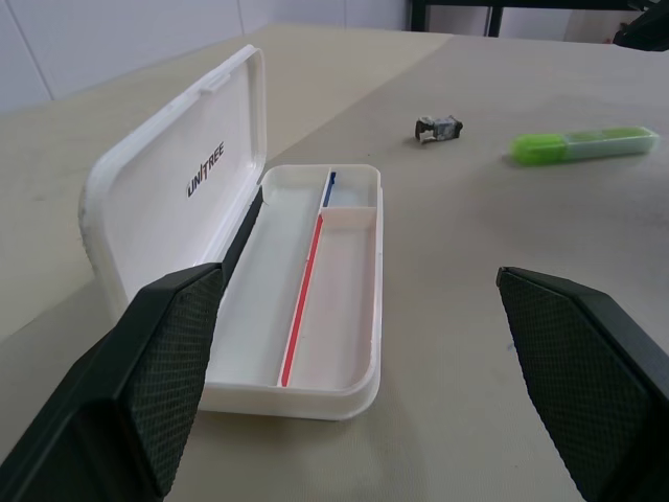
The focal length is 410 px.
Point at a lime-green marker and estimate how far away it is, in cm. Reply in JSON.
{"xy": [586, 143], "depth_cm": 32.8}
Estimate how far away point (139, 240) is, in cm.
14.9
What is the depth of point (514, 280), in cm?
9.6
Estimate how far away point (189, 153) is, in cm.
18.6
